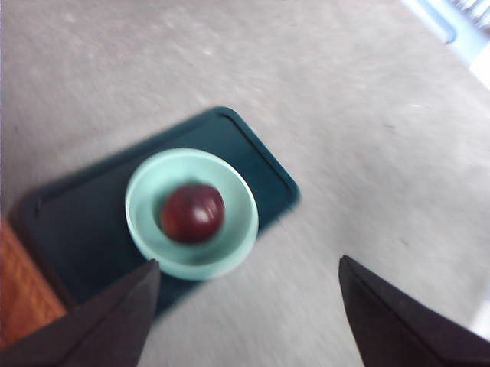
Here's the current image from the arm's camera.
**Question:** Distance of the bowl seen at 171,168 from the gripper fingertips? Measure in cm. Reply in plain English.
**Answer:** Straight-line range from the fingertips to the bowl seen at 171,168: 24.5 centimeters.

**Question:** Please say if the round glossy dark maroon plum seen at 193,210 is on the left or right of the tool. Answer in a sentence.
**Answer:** The round glossy dark maroon plum seen at 193,210 lies to the gripper's left.

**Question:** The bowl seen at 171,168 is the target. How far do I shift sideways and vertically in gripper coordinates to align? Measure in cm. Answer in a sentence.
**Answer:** The sideways and vertical offset from the gripper's axis to the bowl seen at 171,168 is 8.1 centimeters left and 3.7 centimeters down.

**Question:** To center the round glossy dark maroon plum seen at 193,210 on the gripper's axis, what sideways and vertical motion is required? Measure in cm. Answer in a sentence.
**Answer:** To line the gripper up with the round glossy dark maroon plum seen at 193,210 in its own frame, it should move 5.6 centimeters left and 6.9 centimeters down.

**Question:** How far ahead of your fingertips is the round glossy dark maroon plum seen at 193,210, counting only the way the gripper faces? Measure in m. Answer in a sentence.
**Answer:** Measured along the approach axis, the fingertips are short of the round glossy dark maroon plum seen at 193,210 by 0.197 meters.

